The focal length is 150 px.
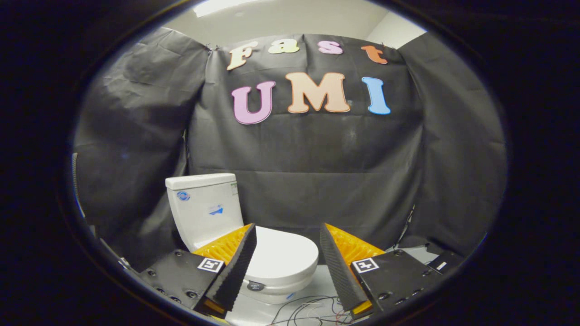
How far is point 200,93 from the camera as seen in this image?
79.3 centimetres

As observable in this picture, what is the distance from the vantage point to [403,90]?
1.918ft

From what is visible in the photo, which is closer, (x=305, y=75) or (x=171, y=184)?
(x=171, y=184)

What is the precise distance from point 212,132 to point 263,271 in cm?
90.1

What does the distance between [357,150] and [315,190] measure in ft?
1.071

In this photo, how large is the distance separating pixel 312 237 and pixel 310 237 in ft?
0.043

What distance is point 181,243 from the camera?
0.566 metres

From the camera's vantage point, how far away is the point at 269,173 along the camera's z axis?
793 mm

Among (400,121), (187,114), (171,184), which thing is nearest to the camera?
(171,184)

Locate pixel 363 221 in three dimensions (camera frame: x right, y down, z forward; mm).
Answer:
(396, 341, 732)

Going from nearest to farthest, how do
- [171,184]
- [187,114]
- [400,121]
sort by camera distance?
[171,184] < [400,121] < [187,114]

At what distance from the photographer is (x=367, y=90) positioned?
0.642 meters

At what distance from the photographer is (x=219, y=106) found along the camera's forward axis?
0.812m

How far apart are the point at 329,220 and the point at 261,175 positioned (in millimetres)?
475

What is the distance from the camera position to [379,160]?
69.7 centimetres

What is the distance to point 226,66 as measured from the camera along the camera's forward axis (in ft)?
2.526

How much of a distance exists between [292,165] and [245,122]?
1.309 ft

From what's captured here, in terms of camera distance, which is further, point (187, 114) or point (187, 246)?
point (187, 114)

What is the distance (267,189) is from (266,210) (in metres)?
0.146

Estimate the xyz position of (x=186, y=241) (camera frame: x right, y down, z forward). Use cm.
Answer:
(-43.7, 33.9, 41.7)

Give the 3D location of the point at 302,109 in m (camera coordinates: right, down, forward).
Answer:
(0.047, -0.361, 0.725)

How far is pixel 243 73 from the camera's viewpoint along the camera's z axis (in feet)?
2.489
